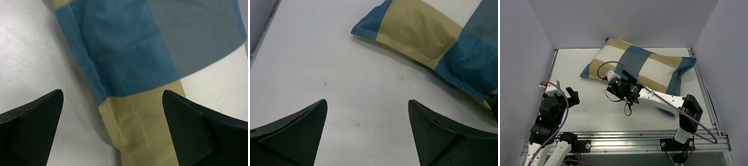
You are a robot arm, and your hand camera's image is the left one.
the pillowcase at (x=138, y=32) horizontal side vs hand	Right
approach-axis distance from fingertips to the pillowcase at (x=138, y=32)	8.1 centimetres
